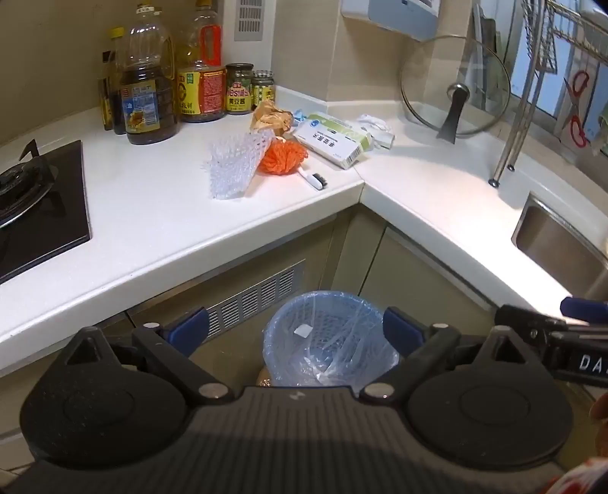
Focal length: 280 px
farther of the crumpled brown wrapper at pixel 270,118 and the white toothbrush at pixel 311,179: The crumpled brown wrapper
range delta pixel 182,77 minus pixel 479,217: 10.3 centimetres
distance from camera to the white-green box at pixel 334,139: 45.1 centimetres
